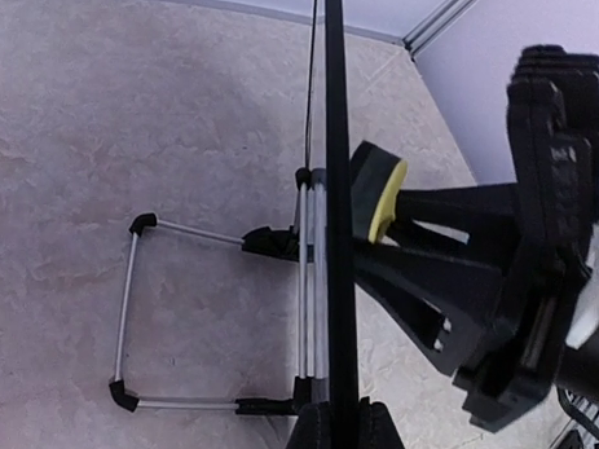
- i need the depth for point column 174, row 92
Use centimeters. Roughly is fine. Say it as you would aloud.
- forty-five centimetres
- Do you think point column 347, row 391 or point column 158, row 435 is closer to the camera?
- point column 347, row 391
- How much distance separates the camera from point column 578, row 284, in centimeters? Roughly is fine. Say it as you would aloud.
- thirteen centimetres
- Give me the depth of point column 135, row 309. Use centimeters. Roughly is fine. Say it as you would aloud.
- thirty-four centimetres
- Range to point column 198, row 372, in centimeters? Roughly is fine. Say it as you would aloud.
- thirty-five centimetres
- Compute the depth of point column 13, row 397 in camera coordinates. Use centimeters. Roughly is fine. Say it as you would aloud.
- twenty-six centimetres
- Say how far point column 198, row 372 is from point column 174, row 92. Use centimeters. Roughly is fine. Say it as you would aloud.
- twenty-eight centimetres
